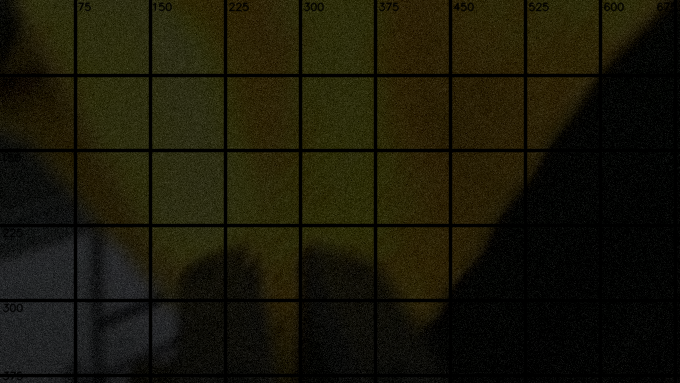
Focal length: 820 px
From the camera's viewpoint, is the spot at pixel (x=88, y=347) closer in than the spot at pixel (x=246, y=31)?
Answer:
no
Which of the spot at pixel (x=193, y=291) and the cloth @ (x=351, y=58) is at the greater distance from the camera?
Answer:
cloth @ (x=351, y=58)
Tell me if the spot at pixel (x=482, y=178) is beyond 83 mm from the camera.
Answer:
yes
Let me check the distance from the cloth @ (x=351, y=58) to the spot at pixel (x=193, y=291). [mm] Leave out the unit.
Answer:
55
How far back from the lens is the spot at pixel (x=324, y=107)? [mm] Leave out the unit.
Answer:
133
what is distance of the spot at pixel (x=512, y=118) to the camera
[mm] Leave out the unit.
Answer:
116
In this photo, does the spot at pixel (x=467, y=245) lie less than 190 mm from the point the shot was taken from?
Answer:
yes
